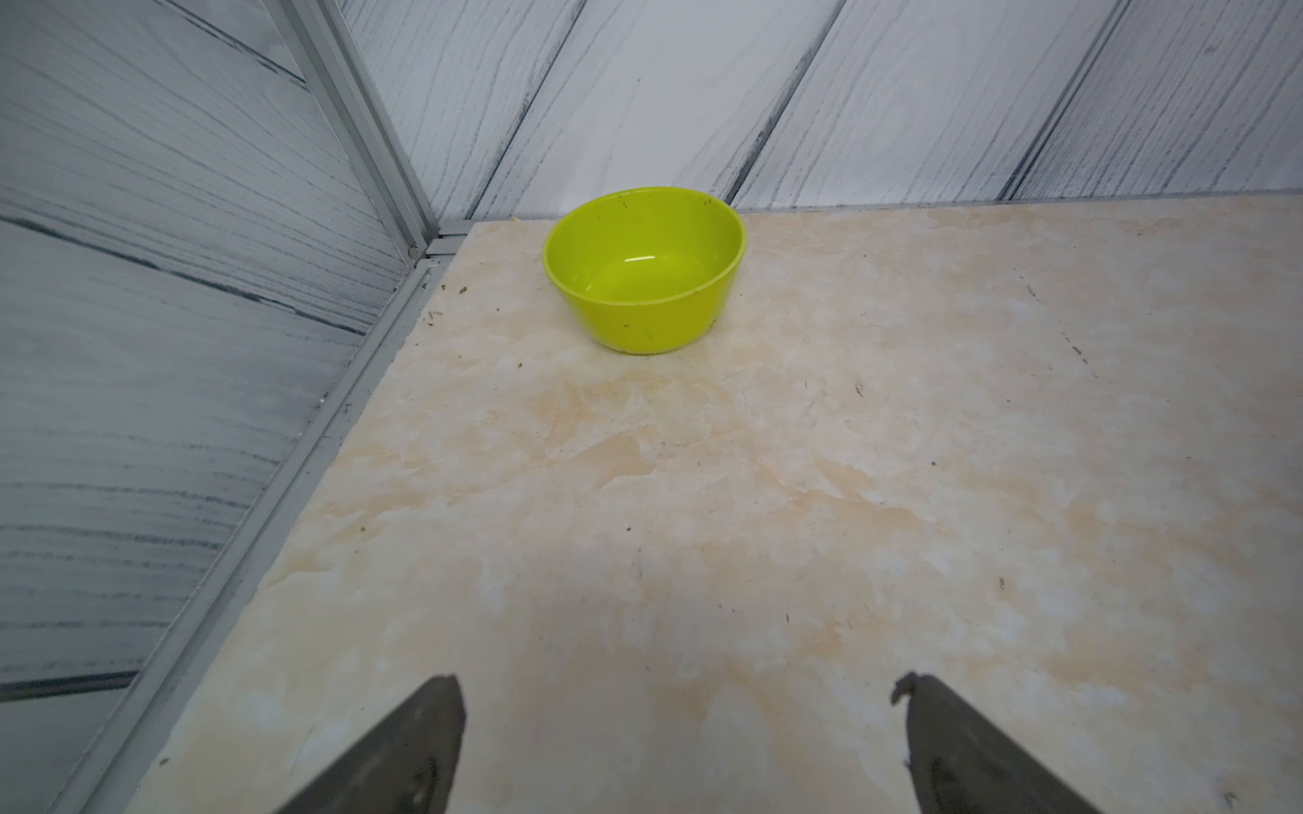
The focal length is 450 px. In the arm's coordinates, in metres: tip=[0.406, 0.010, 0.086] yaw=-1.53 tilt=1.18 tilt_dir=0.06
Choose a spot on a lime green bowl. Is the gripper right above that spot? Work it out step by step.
Lime green bowl: pixel (645, 252)
Spot straight below the gripper: (680, 750)
Offset right in the image ~ -0.016 m
Offset up in the image ~ 0.267 m
Image right, in the arm's axes = (cos(yaw), sin(yaw)) = (cos(-1.53), sin(-1.53)) = (0.041, -0.999)
Image up, in the arm's axes = (-sin(yaw), cos(yaw)) = (0.999, 0.041)
Move = offset right * image right + offset up * image up = -0.016 * (0.041, -0.999) + 0.267 * (0.999, 0.041) = (0.266, 0.027) m
Target = tip + move = (0.406, 0.010) + (0.266, 0.027) = (0.672, 0.037) m
Distance to move = sqrt(0.266**2 + 0.027**2) = 0.267 m
Lined up (within 0.02 m)? 0.267 >= 0.02, so no
